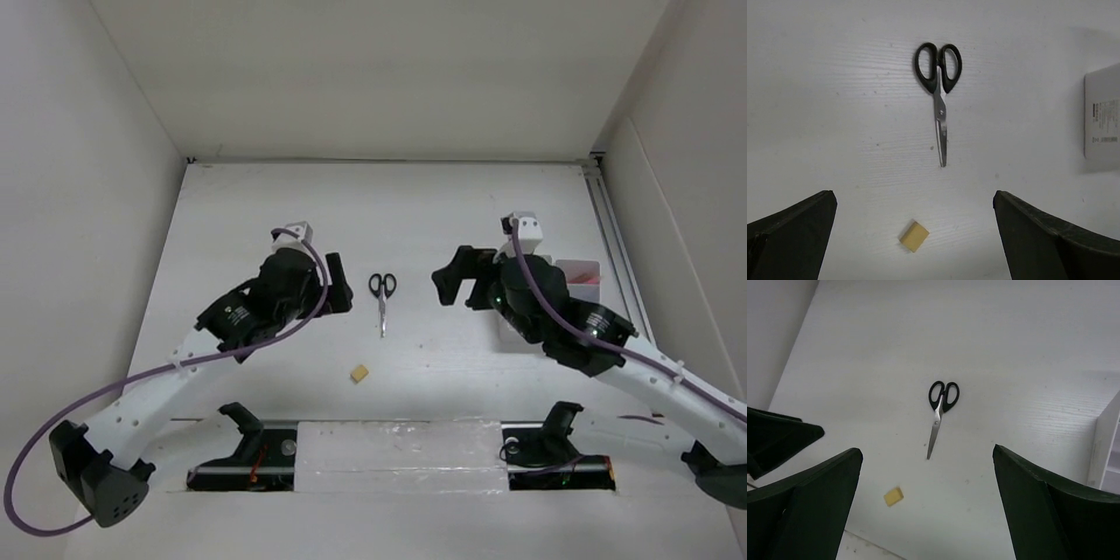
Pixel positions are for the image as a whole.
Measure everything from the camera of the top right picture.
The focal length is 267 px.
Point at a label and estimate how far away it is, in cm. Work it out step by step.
Pixel: (1112, 117)
Edges: (1105, 101), (1105, 143)
Span in the image = 143 − 101 = 42 px
Physical span ≈ 6.3 cm
Distance from the camera = focal length × physical span / span in the image = 267 × 6.3 / 42 = 40.0 cm
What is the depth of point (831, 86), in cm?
30.1
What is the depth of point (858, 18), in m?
0.307
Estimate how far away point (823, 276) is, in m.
0.308
